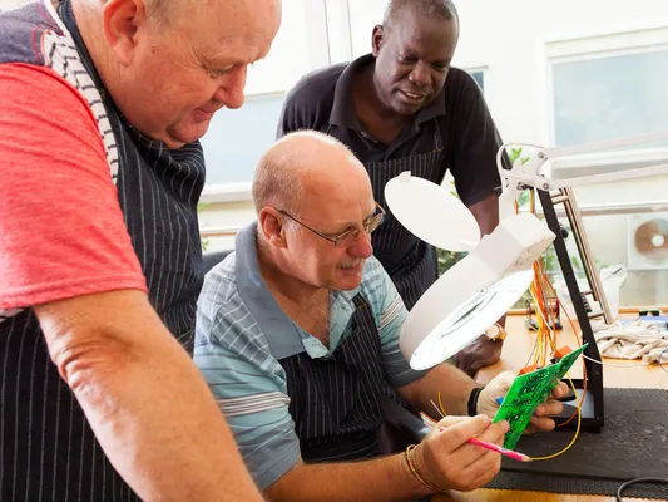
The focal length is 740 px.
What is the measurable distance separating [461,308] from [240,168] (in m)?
3.13

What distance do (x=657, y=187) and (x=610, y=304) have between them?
1.66 metres

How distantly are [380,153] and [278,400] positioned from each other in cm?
92

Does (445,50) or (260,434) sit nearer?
(260,434)

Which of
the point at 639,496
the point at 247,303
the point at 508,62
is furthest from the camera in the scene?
the point at 508,62

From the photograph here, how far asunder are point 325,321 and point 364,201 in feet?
0.87

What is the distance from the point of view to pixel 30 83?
68 centimetres

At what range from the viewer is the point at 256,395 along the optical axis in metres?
1.30

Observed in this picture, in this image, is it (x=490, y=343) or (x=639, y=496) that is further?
(x=490, y=343)

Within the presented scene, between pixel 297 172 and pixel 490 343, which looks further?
pixel 490 343

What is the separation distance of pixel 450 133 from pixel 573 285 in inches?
30.9

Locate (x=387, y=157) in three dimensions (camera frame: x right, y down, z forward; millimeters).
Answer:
(147, -255, 2021)

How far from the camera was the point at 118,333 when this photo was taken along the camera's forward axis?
0.62m

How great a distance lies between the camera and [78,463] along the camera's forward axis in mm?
884

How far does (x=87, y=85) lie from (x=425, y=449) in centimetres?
79

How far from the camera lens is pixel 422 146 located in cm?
205

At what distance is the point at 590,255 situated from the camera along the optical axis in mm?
1528

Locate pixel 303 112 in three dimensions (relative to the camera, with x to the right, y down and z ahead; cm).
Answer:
(-8, -38, 206)

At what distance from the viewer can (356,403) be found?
1548 millimetres

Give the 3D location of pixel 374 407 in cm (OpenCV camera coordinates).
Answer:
(9, 33, 158)

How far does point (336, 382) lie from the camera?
151cm

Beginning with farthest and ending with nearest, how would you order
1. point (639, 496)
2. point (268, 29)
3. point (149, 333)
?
point (639, 496)
point (268, 29)
point (149, 333)

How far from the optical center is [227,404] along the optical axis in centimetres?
129
